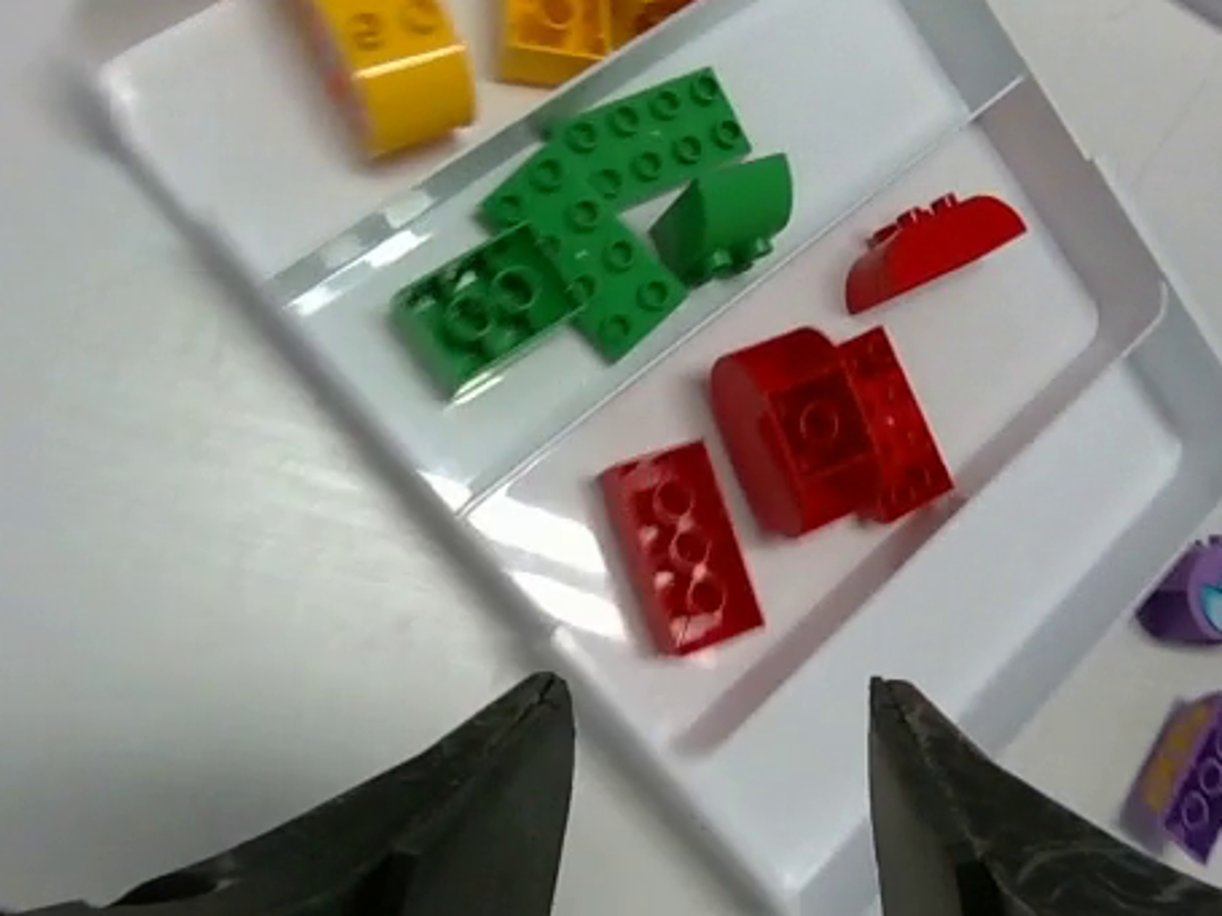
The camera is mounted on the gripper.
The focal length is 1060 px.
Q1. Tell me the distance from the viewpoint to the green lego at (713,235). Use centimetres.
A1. 32.2 centimetres

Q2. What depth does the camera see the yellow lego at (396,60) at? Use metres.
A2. 0.288 metres

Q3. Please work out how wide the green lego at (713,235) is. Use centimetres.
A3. 4.6 centimetres

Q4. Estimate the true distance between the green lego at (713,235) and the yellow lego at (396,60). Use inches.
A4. 3.9 inches

